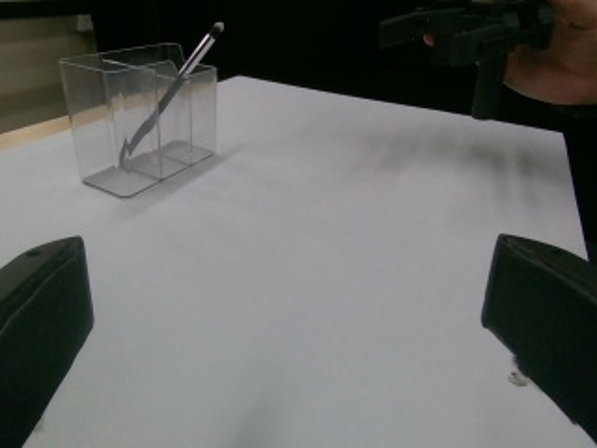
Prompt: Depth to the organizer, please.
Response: 30.6 cm

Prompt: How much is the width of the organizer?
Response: 13.0 cm

